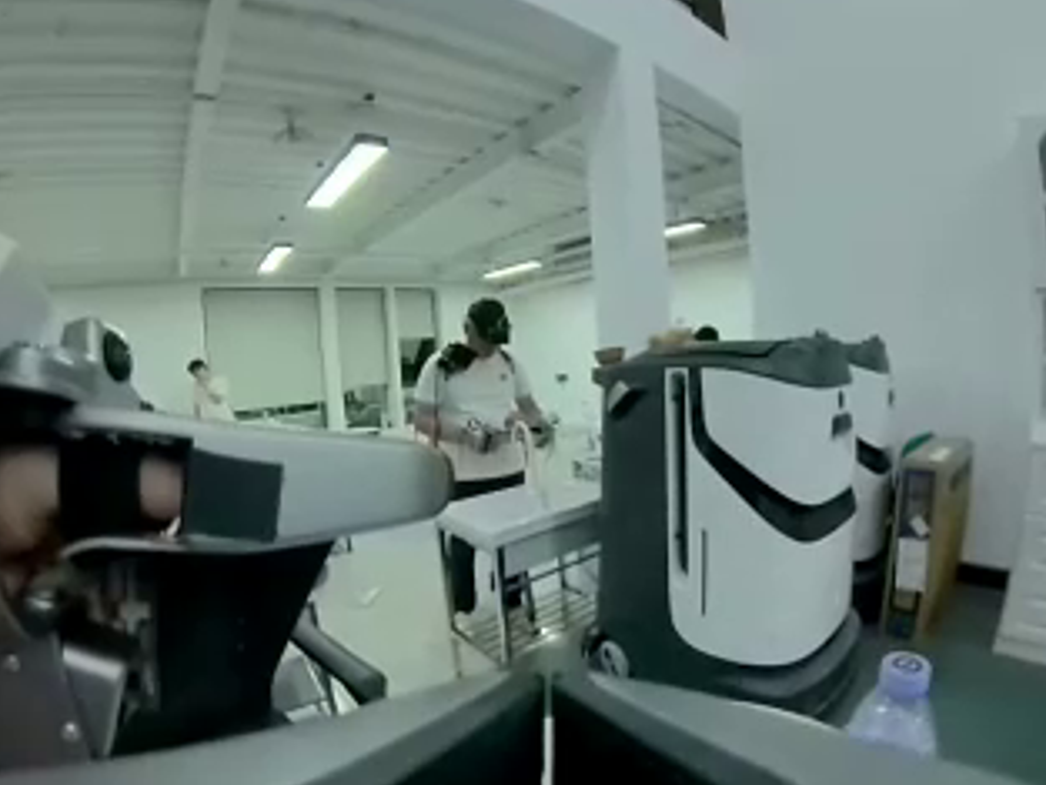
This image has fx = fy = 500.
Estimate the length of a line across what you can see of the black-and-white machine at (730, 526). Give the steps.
Actual size ≈ 70.3 cm
Edges: (599, 526), (850, 526)
Size in pixels = 850 − 599 = 251 px
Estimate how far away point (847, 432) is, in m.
1.21
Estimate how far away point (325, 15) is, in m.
1.65
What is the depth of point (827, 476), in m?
1.16
